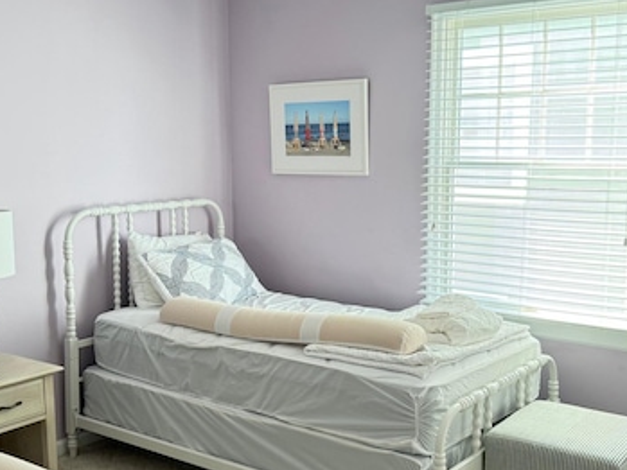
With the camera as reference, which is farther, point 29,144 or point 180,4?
point 180,4

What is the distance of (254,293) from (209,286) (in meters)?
0.31

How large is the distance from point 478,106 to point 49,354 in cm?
232

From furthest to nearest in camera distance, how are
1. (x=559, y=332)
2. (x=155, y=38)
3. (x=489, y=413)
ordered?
1. (x=155, y=38)
2. (x=559, y=332)
3. (x=489, y=413)

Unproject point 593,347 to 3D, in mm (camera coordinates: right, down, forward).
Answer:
(1210, 486, 3411)

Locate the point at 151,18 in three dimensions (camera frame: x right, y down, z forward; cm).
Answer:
(-83, -111, 412)

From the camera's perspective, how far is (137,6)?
4.04 m

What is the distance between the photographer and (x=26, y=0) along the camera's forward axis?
141 inches

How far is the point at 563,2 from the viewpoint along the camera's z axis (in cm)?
335

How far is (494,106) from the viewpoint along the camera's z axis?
3.60 meters

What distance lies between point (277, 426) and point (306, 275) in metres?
1.45

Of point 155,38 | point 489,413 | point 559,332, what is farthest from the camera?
point 155,38

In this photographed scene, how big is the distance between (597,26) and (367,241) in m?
1.51

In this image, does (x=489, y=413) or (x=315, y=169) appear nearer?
(x=489, y=413)

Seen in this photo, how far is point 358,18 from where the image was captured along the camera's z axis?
4035 mm

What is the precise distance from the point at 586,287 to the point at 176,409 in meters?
1.83

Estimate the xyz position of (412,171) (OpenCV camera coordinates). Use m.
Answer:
(0.49, -0.31, 3.92)

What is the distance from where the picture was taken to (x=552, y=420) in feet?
9.48

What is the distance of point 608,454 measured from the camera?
2571 millimetres

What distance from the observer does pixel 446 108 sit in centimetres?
376

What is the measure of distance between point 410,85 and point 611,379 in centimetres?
165

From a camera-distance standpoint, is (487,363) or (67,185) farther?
(67,185)

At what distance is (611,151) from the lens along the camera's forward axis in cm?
328
